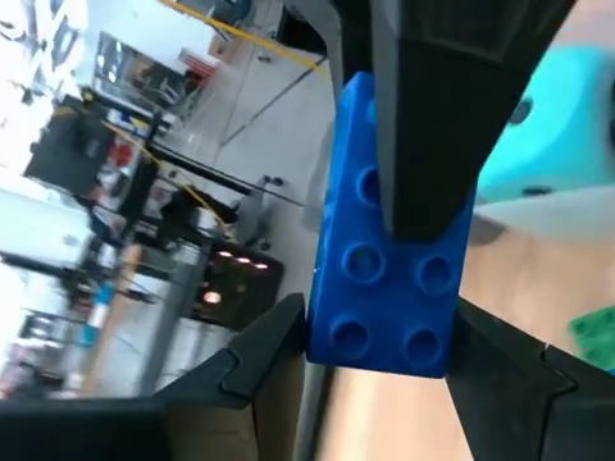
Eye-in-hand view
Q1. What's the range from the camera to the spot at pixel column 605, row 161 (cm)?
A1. about 20.1 centimetres

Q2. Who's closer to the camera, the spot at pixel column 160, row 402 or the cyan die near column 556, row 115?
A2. the spot at pixel column 160, row 402

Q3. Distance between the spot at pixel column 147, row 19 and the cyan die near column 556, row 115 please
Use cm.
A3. about 509.6 centimetres

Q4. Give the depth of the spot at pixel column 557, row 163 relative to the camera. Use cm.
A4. about 20.6 centimetres

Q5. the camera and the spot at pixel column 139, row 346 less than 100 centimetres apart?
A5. nope

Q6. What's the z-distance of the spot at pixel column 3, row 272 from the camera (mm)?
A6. about 3653 millimetres

